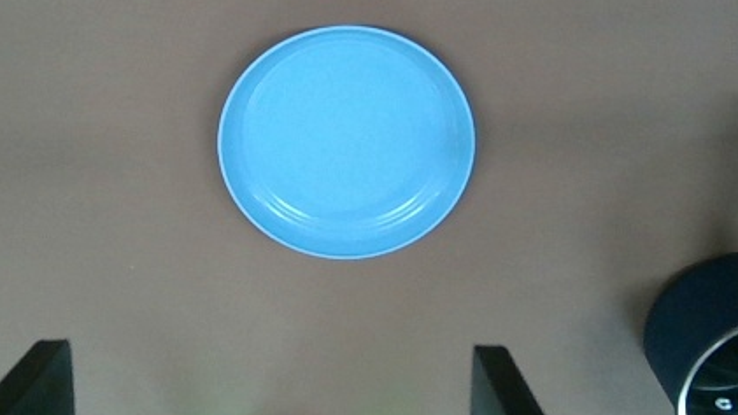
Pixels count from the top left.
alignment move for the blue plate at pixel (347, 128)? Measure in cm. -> 3.4 cm to the right / 0.6 cm up
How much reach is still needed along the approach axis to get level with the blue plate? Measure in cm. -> 37.4 cm
